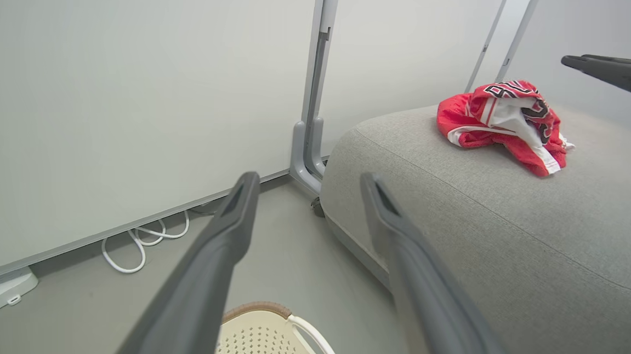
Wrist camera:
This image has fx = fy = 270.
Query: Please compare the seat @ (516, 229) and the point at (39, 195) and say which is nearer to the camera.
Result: It's the seat @ (516, 229).
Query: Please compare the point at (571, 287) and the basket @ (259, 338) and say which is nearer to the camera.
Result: It's the point at (571, 287).
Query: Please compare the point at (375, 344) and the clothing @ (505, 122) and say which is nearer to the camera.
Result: It's the clothing @ (505, 122).
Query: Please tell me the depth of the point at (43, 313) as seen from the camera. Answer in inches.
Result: About 19.5 inches.
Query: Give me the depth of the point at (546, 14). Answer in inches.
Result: I'd estimate 41.5 inches.
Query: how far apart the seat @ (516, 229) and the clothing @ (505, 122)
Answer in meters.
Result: About 0.175 meters, straight-line.
